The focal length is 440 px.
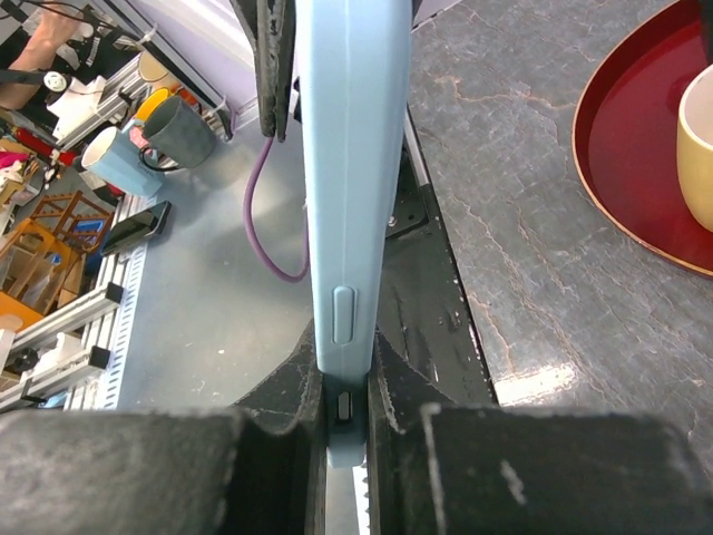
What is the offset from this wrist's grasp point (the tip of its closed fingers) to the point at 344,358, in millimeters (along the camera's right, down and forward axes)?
(0, -2, -56)

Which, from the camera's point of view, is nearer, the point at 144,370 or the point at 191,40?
the point at 144,370

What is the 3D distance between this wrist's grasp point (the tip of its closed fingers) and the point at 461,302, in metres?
0.251

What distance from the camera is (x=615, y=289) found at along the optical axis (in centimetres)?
32.3

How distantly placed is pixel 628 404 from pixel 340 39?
12.70 inches

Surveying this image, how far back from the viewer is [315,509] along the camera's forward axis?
0.066 metres

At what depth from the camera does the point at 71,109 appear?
1.195 metres

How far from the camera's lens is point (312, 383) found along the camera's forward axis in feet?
0.300

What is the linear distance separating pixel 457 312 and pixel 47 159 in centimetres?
498.0

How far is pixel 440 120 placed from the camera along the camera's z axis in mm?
499

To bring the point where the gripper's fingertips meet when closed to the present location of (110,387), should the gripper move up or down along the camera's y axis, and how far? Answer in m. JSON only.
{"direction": "down", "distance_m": 0.143}

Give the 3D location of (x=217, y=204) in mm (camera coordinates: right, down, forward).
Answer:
(-208, -97, 662)

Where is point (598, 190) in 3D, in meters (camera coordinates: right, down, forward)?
(0.204, -0.065, 0.360)

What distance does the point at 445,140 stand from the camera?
1.576ft

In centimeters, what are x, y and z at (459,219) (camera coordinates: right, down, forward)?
(10.2, -4.8, 42.4)

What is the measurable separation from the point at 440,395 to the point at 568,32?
0.512 m

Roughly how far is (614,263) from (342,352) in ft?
1.030

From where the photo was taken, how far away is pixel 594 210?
359mm

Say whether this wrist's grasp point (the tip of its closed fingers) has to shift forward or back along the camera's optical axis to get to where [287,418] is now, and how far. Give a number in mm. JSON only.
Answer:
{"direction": "back", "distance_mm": 77}

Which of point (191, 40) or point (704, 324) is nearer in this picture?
point (704, 324)

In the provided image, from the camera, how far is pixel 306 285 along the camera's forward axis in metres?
0.486

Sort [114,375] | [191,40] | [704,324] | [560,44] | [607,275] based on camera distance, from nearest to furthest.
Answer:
[704,324] → [607,275] → [560,44] → [114,375] → [191,40]

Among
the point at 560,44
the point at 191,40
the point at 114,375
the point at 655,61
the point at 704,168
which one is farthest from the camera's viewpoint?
the point at 191,40

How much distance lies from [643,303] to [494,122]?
0.788 feet

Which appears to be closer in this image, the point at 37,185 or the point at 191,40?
the point at 191,40

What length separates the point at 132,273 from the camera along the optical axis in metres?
0.705
